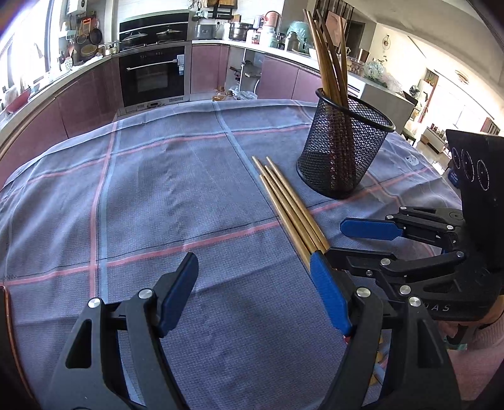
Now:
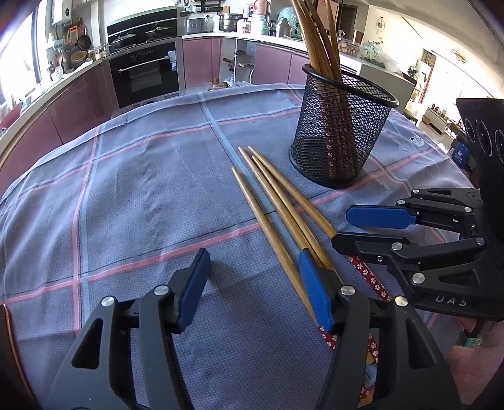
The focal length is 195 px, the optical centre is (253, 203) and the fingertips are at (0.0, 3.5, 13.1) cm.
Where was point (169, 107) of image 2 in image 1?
[187, 112]
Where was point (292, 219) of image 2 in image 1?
[300, 222]
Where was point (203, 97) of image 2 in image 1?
[218, 106]
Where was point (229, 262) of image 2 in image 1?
[246, 254]
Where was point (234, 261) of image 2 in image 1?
[250, 254]
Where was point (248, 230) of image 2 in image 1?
[262, 228]
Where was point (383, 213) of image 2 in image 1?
[373, 226]
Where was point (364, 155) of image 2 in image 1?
[362, 171]
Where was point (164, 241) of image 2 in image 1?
[186, 233]
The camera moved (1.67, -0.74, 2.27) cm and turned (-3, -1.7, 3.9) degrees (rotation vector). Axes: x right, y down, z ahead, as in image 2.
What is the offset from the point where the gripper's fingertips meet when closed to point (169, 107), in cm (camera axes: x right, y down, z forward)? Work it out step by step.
Match in image 1: (187, 112)
Lens distortion: too large to triangulate
Depth by eye ~ 23.8 cm
Right of the camera ~ -12.2 cm
Down from the camera ~ -14.0 cm
Offset = (right, down, depth) - fingertips = (-12.2, -14.0, 23.8) - (0.0, 3.5, 13.1) = (-12.2, -17.5, 10.7) cm
Between the fingers? no
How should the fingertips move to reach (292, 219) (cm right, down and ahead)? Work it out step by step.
Match in image 1: (300, 222)
Lens distortion: small
With the camera's turn undone = (300, 222) rotated by (3, 1.7, -3.9) degrees = (307, 208)
Parallax in x = 307 - 292 = 15 px
Pixels from centre = 307 - 253 = 54 px
Depth = (focal length * move right - pixels from centre * move ahead) / parallax = (195 * 1.67 - 54 * 2.27) / 15 = (325.65 - 122.58) / 15 = 203.07 / 15 = 13.5 cm
Right of the camera = (x - centre x) * depth / focal length = (292 - 253) * 13.5 / 195 = 2.7 cm
Down from the camera = (y - centre y) * depth / focal length = (219 - 203) * 13.5 / 195 = 1.1 cm
Offset = (right, down, depth) - fingertips = (2.7, 1.1, 13.5) - (0.0, 3.5, 13.1) = (2.7, -2.4, 0.4) cm
Between the fingers? no
